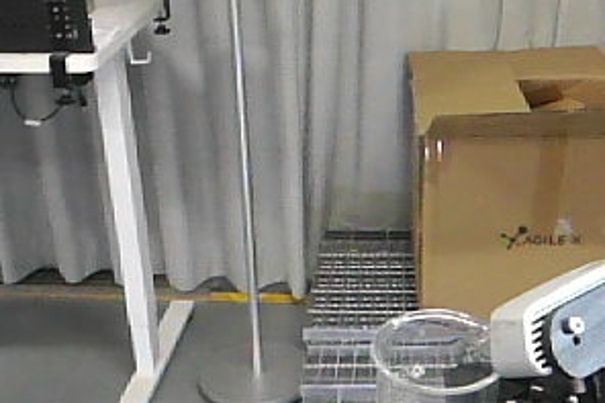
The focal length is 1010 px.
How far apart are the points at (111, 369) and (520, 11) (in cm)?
136.1
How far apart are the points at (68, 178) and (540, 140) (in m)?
1.350
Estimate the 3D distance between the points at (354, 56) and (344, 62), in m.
0.032
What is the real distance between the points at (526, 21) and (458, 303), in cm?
83.7
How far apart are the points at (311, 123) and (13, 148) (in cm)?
80.3
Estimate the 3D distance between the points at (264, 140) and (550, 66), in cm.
78.3
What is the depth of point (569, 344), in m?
0.320
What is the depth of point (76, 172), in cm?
267.9
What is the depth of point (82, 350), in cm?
252.4
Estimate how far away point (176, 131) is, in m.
2.612
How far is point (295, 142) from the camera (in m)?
2.592
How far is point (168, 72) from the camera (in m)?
2.524
